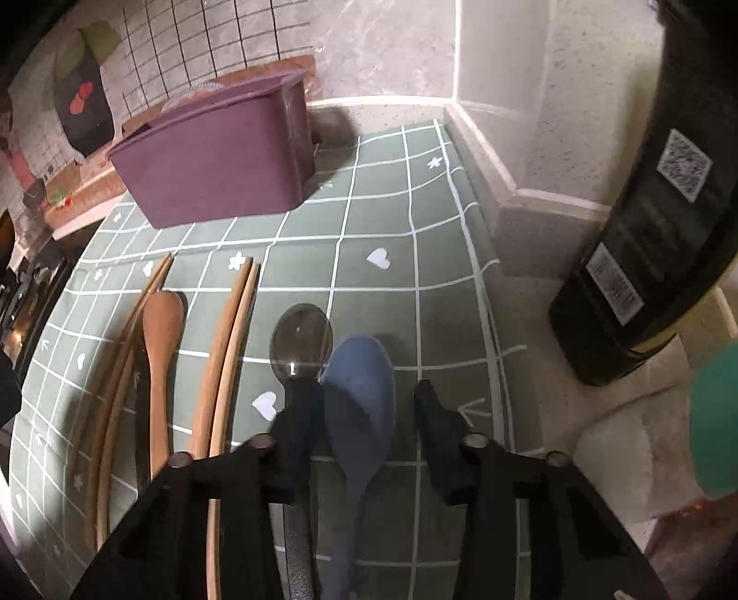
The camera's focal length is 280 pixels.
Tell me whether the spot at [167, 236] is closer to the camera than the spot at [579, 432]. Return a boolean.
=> false
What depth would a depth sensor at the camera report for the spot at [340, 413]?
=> Looks like 10.6 centimeters.
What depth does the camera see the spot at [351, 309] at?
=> That's 15.8 centimeters.
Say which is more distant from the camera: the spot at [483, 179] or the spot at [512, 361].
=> My answer is the spot at [483, 179].
